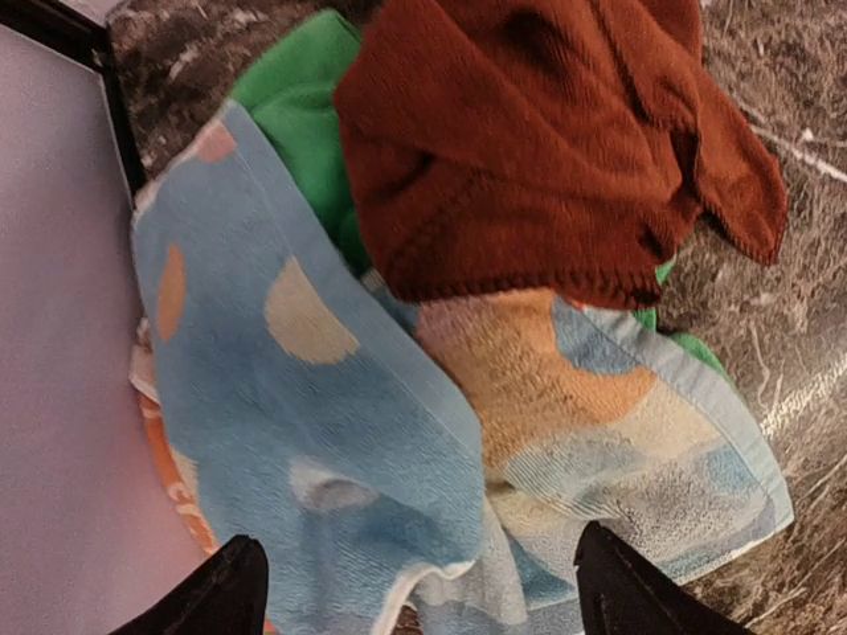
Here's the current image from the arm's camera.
In the wrist cam, what up/down offset separates the end effector's pointing axis from the towel at pixel [534, 142]? Round it.
Approximately 8 centimeters up.
In which lateral direction, left or right, does the towel at pixel [534, 142] sit relative to the gripper?
Right, I think.
How deep is the towel at pixel [534, 142] relative to the fingertips, in the gripper's pointing direction? Round it.
Looks like 5 centimeters.
